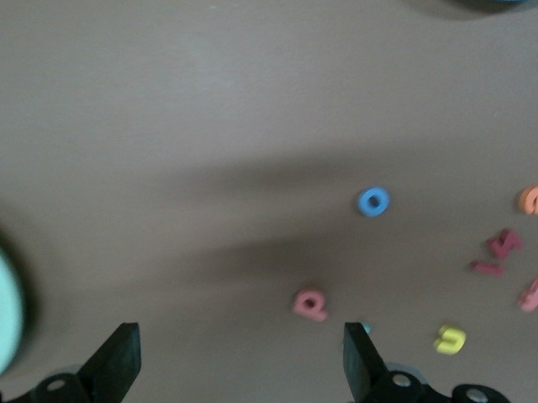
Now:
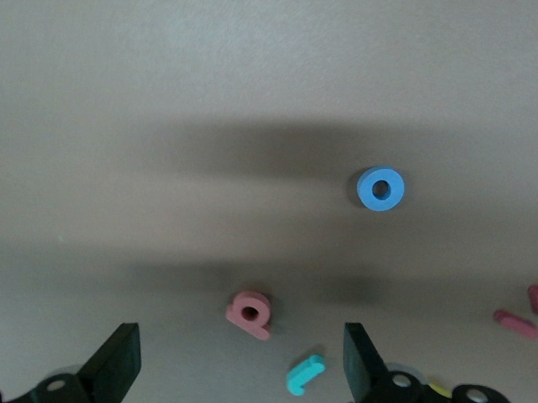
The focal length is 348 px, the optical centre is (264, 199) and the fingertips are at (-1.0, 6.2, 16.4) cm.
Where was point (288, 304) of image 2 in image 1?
[335, 291]
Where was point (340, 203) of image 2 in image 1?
[348, 216]
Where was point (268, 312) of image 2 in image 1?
[323, 299]
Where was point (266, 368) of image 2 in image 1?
[329, 342]
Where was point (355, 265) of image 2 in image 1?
[369, 256]
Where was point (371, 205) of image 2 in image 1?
[369, 213]
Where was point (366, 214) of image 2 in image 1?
[367, 219]
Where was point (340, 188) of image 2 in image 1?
[346, 206]
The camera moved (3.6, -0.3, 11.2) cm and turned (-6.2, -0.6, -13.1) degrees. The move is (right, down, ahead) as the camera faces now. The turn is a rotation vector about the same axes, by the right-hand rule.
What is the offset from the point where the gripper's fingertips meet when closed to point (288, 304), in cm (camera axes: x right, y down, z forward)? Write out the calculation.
In image 1: (335, 291)
Lens distortion: small
Without the rotation = (335, 291) rotated by (6.2, 0.6, 13.1) degrees = (319, 266)
Disparity in y = 266 - 304 = -38 px
Pixels from centre = 266 - 199 = 67 px
Depth = (focal length × move down - pixels from centre × move ahead) / disparity = (348 × (-0.3) - 67 × 11.2) / (-38) = (-104.4 - 750.4) / (-38) = -854.8 / (-38) = 22.5 cm
Right of the camera = (x - centre x) × depth / focal length = (288 - 264) × 22.5 / 348 = 1.6 cm
Down from the camera = (y - centre y) × depth / focal length = (304 - 199) × 22.5 / 348 = 6.8 cm
Offset = (right, down, depth) - fingertips = (1.6, 6.8, 22.5) - (-1.0, 6.2, 16.4) = (2.6, 0.6, 6.1) cm
If I closed now, would that point be between the fingertips? no
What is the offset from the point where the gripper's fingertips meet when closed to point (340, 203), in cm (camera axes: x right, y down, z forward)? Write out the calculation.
In image 1: (348, 216)
Lens distortion: small, but the point shifts too little to triangulate reliably
Depth by eye ≈ 20.3 cm
Right of the camera = (x - centre x) × depth / focal length = (340 - 264) × 20.3 / 348 = 4.4 cm
Down from the camera = (y - centre y) × depth / focal length = (203 - 199) × 20.3 / 348 = 0.2 cm
Offset = (right, down, depth) - fingertips = (4.4, 0.2, 20.3) - (-1.0, 6.2, 16.4) = (5.4, -6.0, 3.9) cm
If I closed now, would that point be between the fingertips? no
